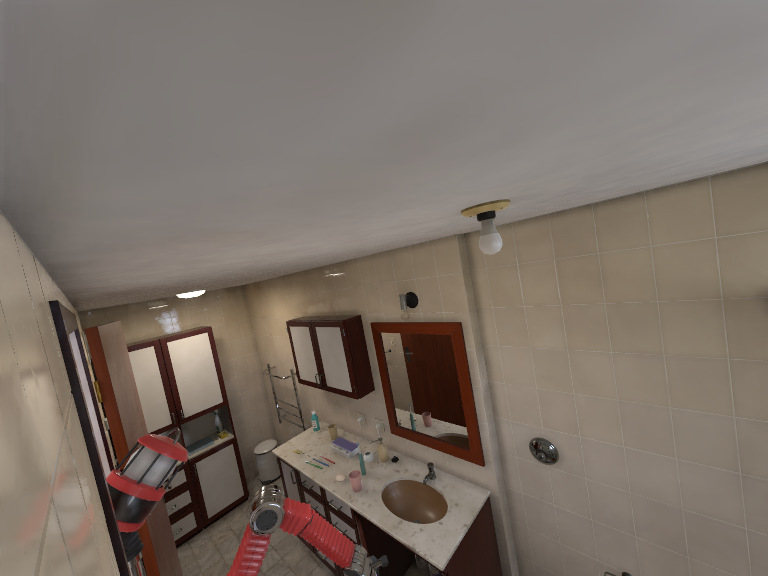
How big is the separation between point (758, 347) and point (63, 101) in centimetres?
156.4

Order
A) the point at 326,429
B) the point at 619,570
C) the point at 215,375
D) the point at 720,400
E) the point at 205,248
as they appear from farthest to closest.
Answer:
the point at 215,375 > the point at 326,429 > the point at 619,570 > the point at 720,400 > the point at 205,248

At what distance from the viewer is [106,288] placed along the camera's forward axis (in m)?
1.016

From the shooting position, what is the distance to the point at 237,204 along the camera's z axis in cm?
34.3

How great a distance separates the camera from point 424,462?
6.223 ft

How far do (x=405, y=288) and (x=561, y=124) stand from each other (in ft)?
4.861

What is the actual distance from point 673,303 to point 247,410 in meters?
3.721

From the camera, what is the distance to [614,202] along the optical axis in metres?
1.090

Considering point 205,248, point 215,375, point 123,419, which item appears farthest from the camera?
point 215,375

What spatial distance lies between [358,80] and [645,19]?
0.156m

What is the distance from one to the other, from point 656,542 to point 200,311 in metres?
3.683

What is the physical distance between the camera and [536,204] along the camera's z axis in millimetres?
865

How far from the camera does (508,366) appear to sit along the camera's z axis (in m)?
1.481

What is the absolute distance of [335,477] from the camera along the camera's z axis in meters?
1.916

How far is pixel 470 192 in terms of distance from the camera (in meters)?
0.518

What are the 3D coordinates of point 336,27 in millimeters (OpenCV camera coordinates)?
(-20, -112, 124)

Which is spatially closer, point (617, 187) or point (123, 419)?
point (617, 187)

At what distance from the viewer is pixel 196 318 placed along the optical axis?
3053 mm

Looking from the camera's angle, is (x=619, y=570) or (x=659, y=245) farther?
(x=619, y=570)

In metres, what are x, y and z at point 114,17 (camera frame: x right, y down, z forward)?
(-0.096, -0.096, 0.103)

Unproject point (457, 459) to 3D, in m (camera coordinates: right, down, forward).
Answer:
(0.431, 1.007, 1.707)

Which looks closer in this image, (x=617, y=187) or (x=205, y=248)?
(x=205, y=248)

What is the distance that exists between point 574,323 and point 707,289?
40.9cm
